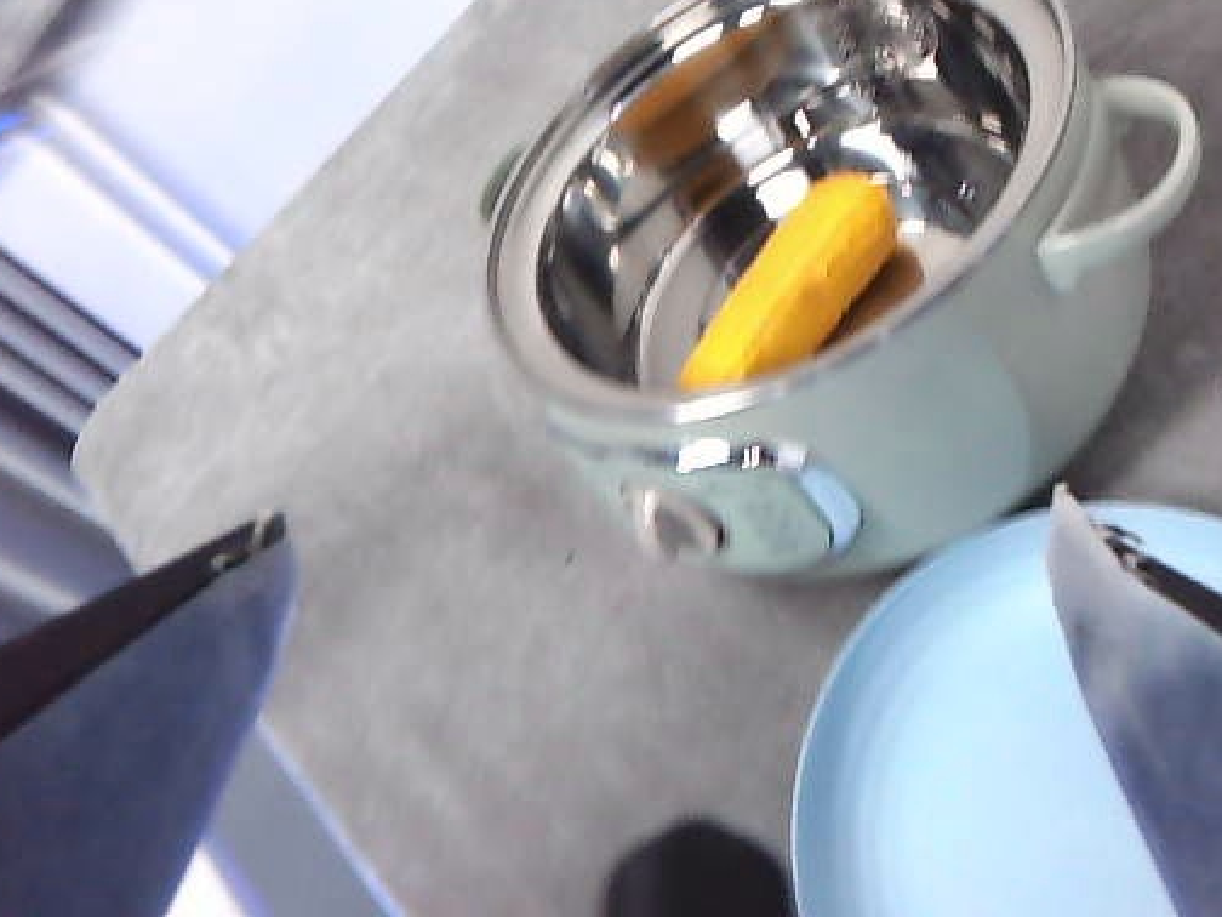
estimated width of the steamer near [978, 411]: 23.0 cm
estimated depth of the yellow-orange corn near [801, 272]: 42.5 cm
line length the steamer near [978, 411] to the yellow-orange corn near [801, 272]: 9.5 cm
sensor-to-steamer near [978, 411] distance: 36.2 cm
